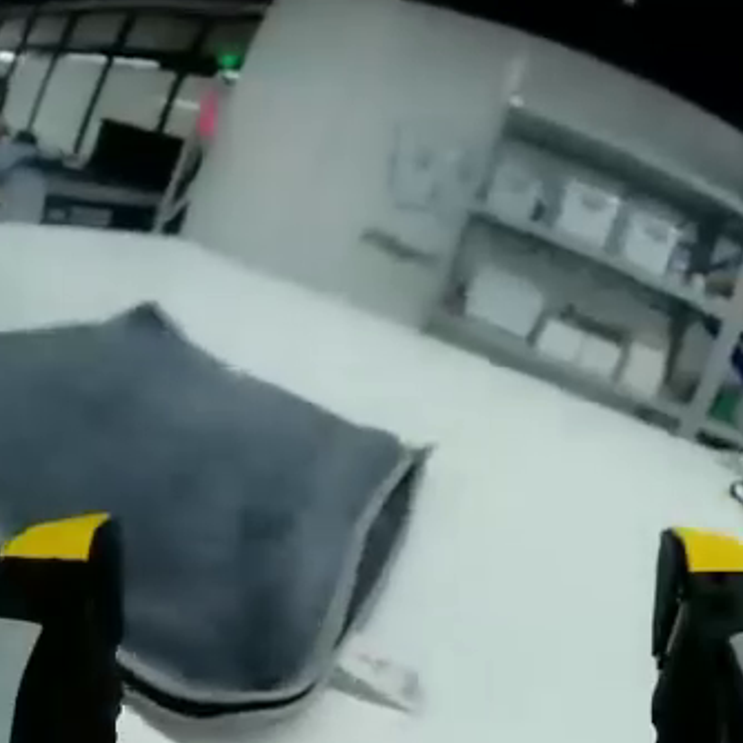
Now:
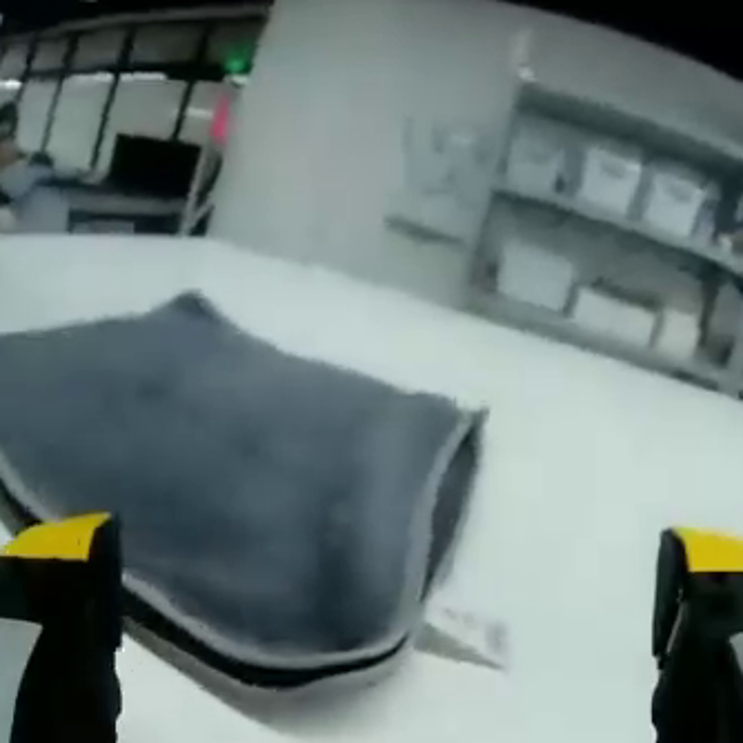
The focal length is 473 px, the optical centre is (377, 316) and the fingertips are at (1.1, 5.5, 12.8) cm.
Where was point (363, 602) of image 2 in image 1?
[290, 640]
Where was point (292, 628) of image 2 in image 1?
[215, 664]
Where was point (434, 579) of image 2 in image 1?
[353, 623]
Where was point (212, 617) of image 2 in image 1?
[141, 647]
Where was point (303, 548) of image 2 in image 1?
[236, 581]
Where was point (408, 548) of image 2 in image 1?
[334, 589]
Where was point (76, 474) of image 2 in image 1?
[21, 491]
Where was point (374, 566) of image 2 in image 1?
[304, 603]
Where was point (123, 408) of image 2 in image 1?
[72, 422]
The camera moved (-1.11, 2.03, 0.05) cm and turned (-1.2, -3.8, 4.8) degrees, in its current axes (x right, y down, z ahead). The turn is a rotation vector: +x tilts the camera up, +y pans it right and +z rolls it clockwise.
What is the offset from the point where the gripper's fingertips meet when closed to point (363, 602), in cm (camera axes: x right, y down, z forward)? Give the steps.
In image 1: (290, 640)
Lens distortion: too large to triangulate
Depth by eye: about 16.1 cm
Right of the camera: about -0.5 cm
Down from the camera: about 11.2 cm
Offset = (right, down, depth) - fingertips = (-0.5, 11.2, 16.1) - (1.1, 5.5, 12.8) = (-1.6, 5.7, 3.3) cm
Between the fingers? no
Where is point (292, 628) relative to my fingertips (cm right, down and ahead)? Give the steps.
In image 1: (215, 664)
Lens distortion: too large to triangulate
Depth by eye: about 14.1 cm
Right of the camera: about -3.1 cm
Down from the camera: about 11.2 cm
Offset = (right, down, depth) - fingertips = (-3.1, 11.2, 14.1) - (1.1, 5.5, 12.8) = (-4.2, 5.7, 1.3) cm
Between the fingers? no
